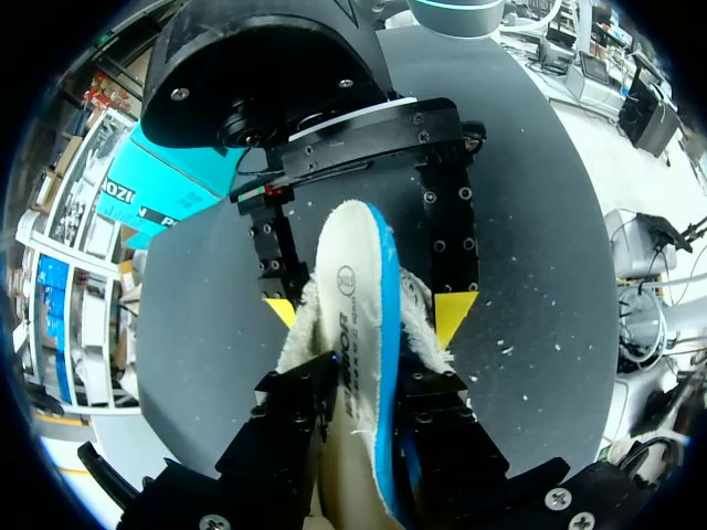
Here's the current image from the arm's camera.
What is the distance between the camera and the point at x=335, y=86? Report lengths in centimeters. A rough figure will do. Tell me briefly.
From the lens, the point at x=335, y=86 is about 6cm away.
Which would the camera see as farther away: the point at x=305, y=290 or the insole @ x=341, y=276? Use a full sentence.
Of the two, the point at x=305, y=290 and the insole @ x=341, y=276, the farther is the point at x=305, y=290.
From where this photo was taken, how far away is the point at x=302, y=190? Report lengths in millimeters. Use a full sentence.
Relative to the camera, the point at x=302, y=190 sits at a depth of 193mm.
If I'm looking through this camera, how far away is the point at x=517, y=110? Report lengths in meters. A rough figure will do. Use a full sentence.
Relative to the camera, the point at x=517, y=110 sits at a depth of 0.15m.
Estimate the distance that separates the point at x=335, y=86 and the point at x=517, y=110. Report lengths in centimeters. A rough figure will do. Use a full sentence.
The straight-line distance between the point at x=335, y=86 and the point at x=517, y=110 is 21cm.
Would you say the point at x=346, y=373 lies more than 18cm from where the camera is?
no
